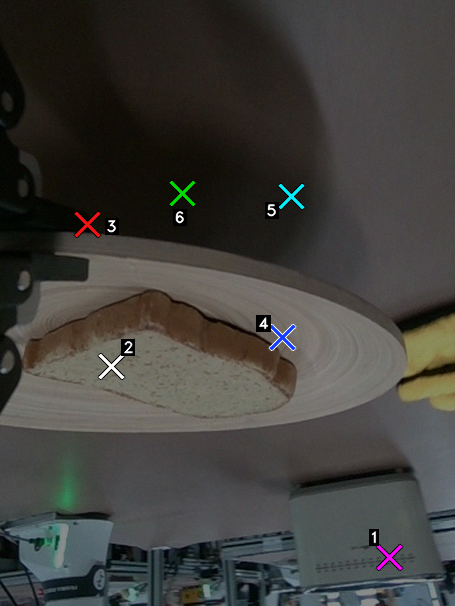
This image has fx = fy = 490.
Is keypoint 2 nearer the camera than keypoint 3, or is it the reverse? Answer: When keypoint 2 and keypoint 3 are compared by distance to the camera, the closer is keypoint 3.
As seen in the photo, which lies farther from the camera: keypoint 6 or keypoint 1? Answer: Comparing keypoint 6 with keypoint 1, the object at greater depth is keypoint 1.
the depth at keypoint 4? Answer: Relative to the camera, keypoint 4 sits at a depth of 24.9 centimeters.
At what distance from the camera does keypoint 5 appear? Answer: Looking through the camera, keypoint 5 is about 28.1 centimeters away.
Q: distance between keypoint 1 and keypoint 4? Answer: Keypoint 4 lies at a distance from keypoint 1 of about 76.9 centimeters.
